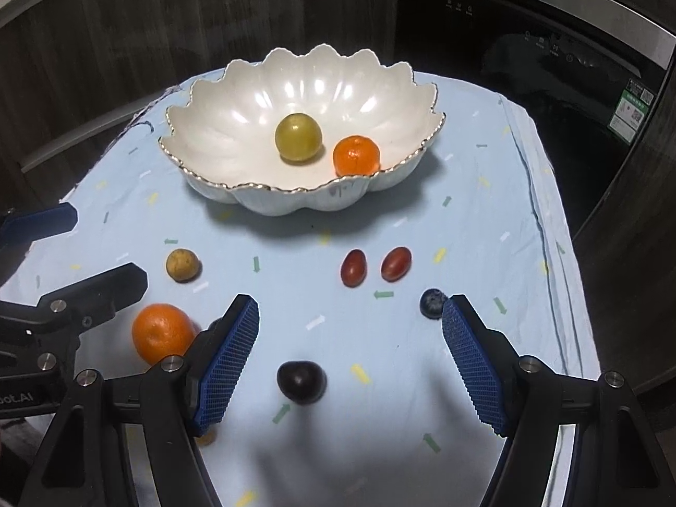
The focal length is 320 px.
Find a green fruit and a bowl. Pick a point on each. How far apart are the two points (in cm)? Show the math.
Green fruit: pixel (298, 137), depth ≈ 30.1 cm
Bowl: pixel (219, 140), depth ≈ 34.3 cm
Offset in the image plane ≈ 10.0 cm
Depth offset = 34.3 - 30.1 = 4.2 cm
Total distance = √(offset in the image plane² + depth offset²) = √(10.0² + 4.2²) = 10.8 cm
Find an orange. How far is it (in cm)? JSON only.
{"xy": [161, 328], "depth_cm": 17.3}
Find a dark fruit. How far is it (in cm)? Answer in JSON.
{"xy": [300, 380], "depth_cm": 16.9}
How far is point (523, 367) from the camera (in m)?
0.070
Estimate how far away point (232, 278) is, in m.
0.240
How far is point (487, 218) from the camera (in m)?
0.281
